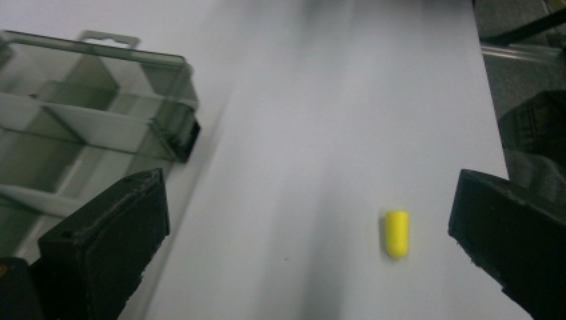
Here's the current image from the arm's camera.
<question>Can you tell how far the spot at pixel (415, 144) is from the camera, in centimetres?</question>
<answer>It's about 19.7 centimeters away.</answer>
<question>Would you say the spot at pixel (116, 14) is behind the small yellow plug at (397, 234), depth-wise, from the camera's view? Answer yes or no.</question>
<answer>Yes</answer>
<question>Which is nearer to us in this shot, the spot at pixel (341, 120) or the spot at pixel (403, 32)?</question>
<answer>The spot at pixel (341, 120), it seems.</answer>
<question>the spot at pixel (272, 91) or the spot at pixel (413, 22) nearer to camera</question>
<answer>That would be the spot at pixel (272, 91).</answer>
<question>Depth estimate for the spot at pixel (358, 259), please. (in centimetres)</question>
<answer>The depth is 16.1 centimeters.</answer>
